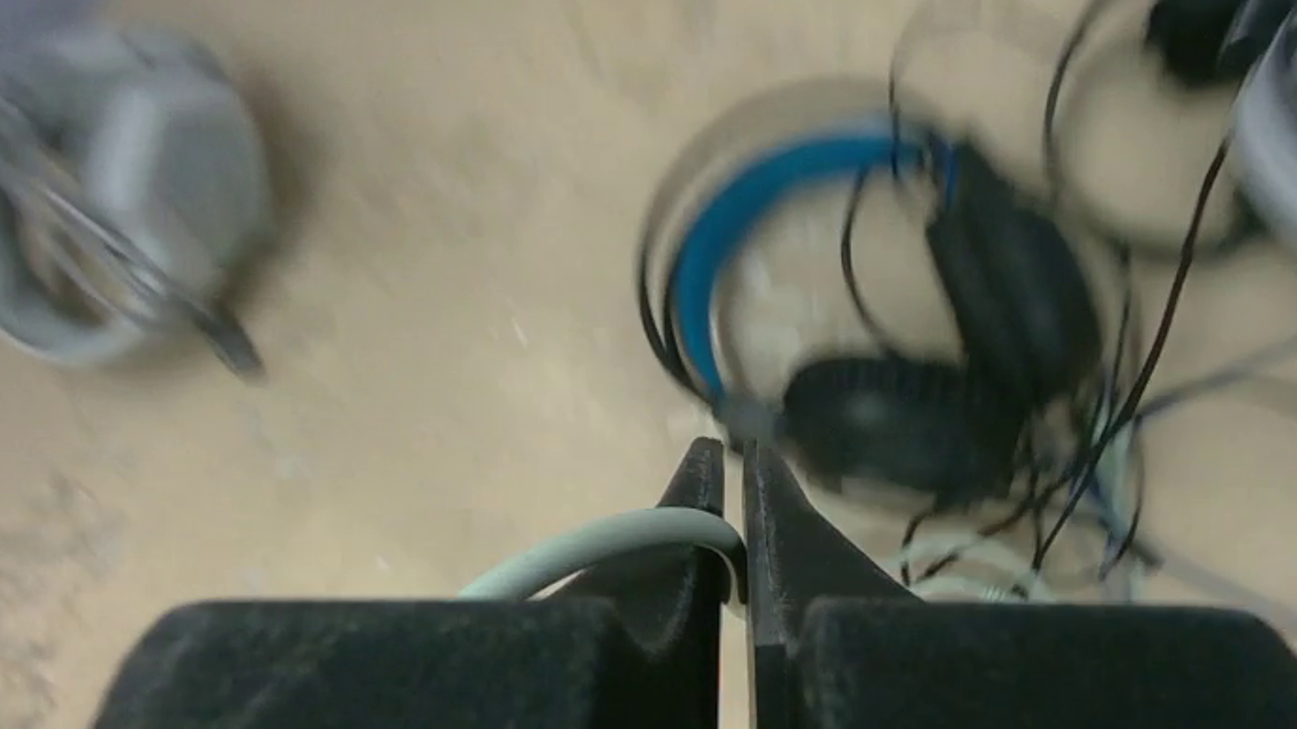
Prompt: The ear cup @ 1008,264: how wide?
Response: 5.1 cm

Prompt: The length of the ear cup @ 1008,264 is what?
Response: 11.9 cm

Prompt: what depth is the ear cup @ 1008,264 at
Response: 31.9 cm

